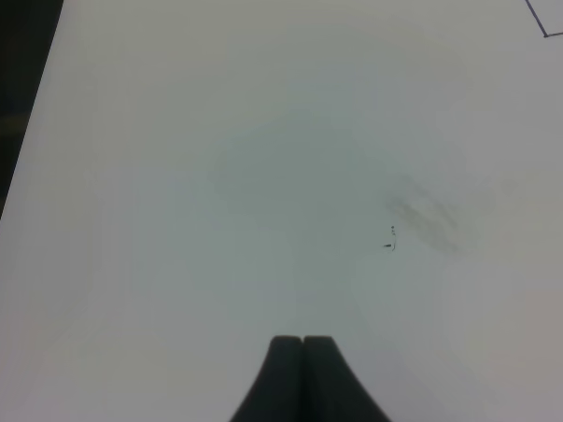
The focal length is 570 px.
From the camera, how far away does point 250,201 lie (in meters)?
0.42

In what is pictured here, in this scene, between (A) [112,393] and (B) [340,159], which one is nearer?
(A) [112,393]

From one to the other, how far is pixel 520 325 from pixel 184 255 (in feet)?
0.72

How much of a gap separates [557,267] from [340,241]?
0.14 meters

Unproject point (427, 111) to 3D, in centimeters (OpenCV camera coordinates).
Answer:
(11.3, -7.7, 44.1)

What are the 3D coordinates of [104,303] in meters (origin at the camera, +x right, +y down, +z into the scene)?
(-0.118, 0.062, 0.381)

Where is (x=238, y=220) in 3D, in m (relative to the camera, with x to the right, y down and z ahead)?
(-0.031, 0.007, 0.409)

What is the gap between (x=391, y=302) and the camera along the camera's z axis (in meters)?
0.36

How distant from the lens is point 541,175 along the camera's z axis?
394mm

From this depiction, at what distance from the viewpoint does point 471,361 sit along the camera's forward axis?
1.089ft

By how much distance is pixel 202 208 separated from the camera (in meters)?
0.42

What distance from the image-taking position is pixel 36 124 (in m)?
0.48

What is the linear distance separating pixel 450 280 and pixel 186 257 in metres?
0.18

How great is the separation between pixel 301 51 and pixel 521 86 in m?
0.18

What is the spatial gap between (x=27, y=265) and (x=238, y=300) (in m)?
0.15

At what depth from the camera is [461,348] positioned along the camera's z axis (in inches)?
13.26

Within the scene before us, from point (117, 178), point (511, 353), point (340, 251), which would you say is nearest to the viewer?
point (511, 353)

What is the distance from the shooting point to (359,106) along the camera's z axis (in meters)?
0.45

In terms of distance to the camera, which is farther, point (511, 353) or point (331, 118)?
point (331, 118)

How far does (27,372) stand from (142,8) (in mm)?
361

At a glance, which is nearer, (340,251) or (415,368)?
(415,368)

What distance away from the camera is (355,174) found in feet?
1.37

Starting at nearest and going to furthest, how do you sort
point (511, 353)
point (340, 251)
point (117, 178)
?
point (511, 353), point (340, 251), point (117, 178)
